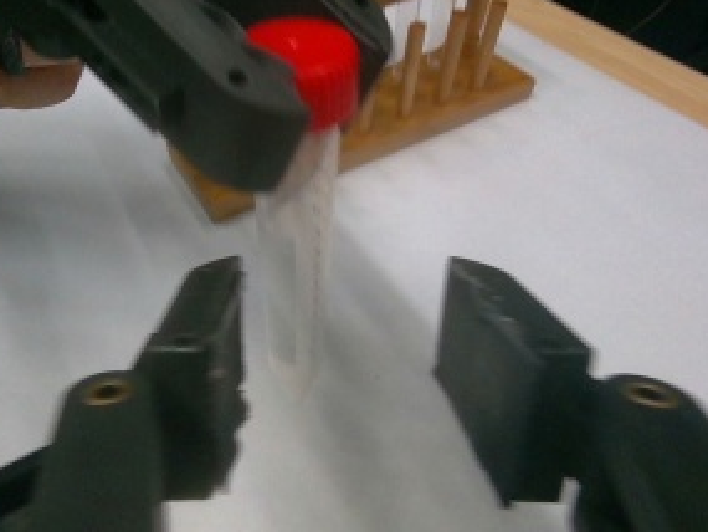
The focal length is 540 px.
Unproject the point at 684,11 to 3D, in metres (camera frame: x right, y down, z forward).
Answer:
(0.761, -0.592, 1.358)

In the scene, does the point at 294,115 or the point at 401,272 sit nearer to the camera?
the point at 294,115

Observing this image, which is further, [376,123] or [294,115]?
[376,123]

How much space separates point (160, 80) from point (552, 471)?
0.268 feet

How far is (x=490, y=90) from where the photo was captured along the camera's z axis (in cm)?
36.5

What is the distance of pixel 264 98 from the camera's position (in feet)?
0.255

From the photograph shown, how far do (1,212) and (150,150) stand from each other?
0.095 meters

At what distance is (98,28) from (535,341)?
0.268 ft

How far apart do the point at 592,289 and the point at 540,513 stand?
0.118m

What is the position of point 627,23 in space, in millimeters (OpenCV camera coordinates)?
(653, -585, 1392)

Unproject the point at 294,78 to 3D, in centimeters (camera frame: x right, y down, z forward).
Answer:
(-1.0, -3.0, 8.5)

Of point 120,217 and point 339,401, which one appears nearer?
point 339,401

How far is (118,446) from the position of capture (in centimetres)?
5.9

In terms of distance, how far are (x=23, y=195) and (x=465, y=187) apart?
10.23 inches

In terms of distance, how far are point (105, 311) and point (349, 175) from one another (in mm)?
159

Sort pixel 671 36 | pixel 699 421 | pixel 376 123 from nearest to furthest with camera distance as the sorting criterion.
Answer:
pixel 699 421 < pixel 376 123 < pixel 671 36

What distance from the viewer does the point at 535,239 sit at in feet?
0.983

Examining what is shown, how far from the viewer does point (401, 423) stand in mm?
224

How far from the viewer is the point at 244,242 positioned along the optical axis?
284 millimetres

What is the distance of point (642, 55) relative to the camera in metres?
0.476

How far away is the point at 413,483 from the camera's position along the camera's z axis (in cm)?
20.9

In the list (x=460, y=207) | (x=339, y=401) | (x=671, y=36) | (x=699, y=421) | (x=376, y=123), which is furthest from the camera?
(x=671, y=36)

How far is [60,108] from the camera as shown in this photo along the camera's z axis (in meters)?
0.357
